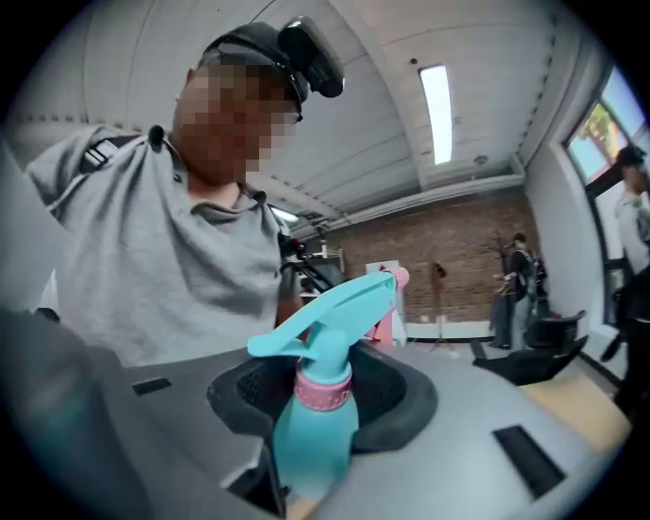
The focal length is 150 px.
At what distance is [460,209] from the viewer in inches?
83.59

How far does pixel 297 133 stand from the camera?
1441 mm

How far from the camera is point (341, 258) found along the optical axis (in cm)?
356.5

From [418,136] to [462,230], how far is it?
5.699 feet

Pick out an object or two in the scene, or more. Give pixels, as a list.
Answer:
- pink collar (323,391)

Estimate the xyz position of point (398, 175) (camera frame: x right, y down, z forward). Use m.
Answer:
(1.251, -1.468, 2.249)

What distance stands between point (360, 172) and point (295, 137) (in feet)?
3.787

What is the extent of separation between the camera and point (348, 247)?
3523mm

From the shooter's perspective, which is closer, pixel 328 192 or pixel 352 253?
pixel 328 192

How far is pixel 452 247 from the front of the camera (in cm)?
223.2

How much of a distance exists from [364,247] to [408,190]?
4.941 ft

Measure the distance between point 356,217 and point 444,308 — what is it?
2392 mm

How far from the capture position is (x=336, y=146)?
1.691 metres

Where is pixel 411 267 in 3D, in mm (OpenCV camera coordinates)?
(1646, 106, 2671)

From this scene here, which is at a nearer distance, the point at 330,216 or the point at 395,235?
the point at 395,235

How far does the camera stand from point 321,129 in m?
1.416

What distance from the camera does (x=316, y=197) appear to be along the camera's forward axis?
2932 millimetres
